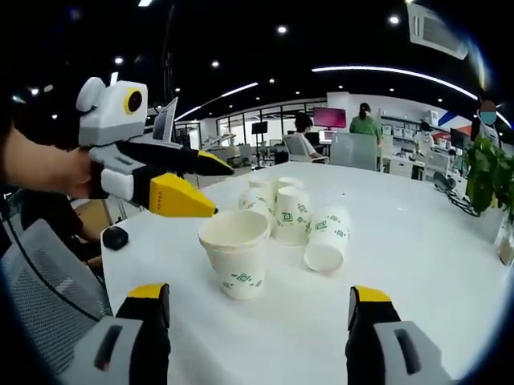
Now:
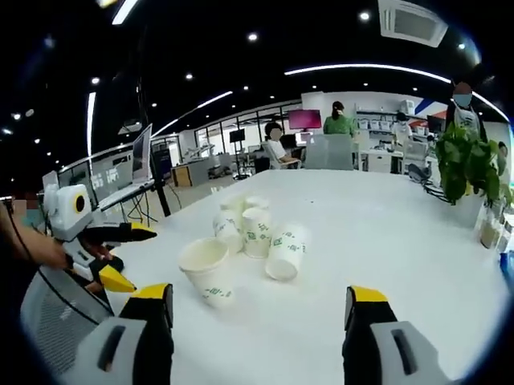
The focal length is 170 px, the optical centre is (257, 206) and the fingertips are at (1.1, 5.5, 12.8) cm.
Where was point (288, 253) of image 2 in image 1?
[334, 239]
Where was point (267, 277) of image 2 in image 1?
[304, 267]
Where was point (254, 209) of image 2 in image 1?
[290, 188]
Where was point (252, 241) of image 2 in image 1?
[287, 224]
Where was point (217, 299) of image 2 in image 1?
[244, 288]
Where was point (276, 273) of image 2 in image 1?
[317, 262]
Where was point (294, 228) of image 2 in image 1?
[339, 213]
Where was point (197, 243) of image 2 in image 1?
[229, 214]
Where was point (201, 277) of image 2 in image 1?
[229, 257]
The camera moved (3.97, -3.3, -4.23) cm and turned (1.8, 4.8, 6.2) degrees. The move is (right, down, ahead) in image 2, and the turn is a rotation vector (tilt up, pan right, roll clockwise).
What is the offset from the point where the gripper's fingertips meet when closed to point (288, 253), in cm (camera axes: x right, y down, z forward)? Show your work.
In image 1: (334, 239)
Lens distortion: too large to triangulate
Depth by eye: about 24.3 cm
Right of the camera: about 4.6 cm
Down from the camera: about 7.1 cm
From the fingertips = (right, down, depth) - fingertips = (4.6, 7.1, 24.3) - (1.1, 5.5, 12.8) = (3.5, 1.6, 11.5) cm
Would closing now pinch that exact spot? no
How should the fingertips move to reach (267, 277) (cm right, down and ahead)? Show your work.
In image 1: (304, 267)
Lens distortion: too large to triangulate
Depth by eye: about 27.2 cm
Right of the camera: about 1.7 cm
Down from the camera: about 12.1 cm
From the fingertips = (right, down, depth) - fingertips = (1.7, 12.1, 27.2) - (1.1, 5.5, 12.8) = (0.6, 6.6, 14.4) cm
Would closing now pinch that exact spot? no
